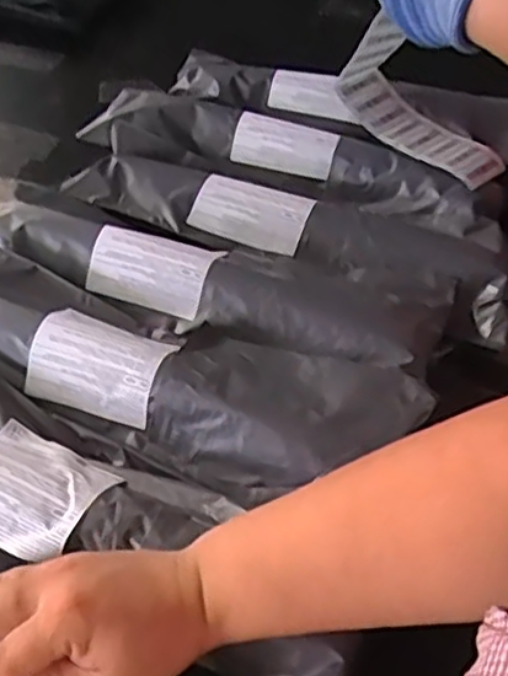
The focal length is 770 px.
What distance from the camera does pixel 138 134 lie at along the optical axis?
0.746 meters

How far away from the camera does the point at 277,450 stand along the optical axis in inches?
20.33

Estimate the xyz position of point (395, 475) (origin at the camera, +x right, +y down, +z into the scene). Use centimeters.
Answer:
(7.0, 6.8, 38.5)

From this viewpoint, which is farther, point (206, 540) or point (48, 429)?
point (48, 429)

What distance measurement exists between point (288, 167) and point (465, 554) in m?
0.461

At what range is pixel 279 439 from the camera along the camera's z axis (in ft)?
1.692

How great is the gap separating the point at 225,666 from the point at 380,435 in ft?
0.577

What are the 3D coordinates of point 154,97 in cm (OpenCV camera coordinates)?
(-9.9, -23.7, 76.9)

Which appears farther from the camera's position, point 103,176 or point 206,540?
point 103,176

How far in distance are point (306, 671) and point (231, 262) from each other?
0.318 meters

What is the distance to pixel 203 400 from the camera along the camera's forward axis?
527mm

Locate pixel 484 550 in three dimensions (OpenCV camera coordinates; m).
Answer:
(0.107, 0.099, 0.363)

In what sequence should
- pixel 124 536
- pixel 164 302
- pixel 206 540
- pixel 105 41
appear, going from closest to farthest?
pixel 206 540
pixel 124 536
pixel 164 302
pixel 105 41

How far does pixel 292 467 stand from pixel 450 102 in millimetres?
450

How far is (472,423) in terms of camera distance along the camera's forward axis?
1.266 feet

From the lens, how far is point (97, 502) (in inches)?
18.79

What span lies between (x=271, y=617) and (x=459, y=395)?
0.297 metres

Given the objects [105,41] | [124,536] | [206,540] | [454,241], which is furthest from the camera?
[105,41]

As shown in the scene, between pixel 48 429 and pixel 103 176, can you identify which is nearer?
pixel 48 429

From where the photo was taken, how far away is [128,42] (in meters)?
1.044

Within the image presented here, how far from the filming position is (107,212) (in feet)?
2.257

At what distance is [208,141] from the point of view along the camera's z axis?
75.9cm

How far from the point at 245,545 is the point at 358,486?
0.217 feet
